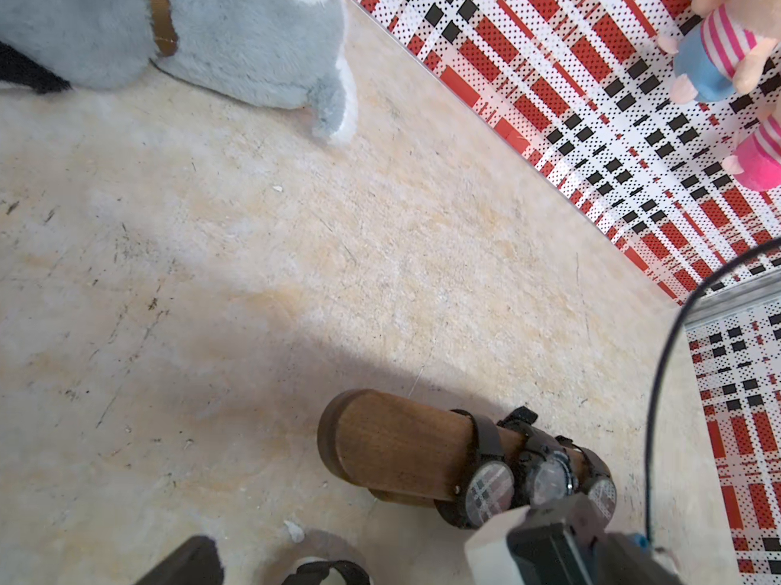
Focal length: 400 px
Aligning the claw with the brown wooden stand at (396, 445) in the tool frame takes 0.004 m left and 0.063 m down.
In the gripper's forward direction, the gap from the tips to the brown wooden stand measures 0.105 m.
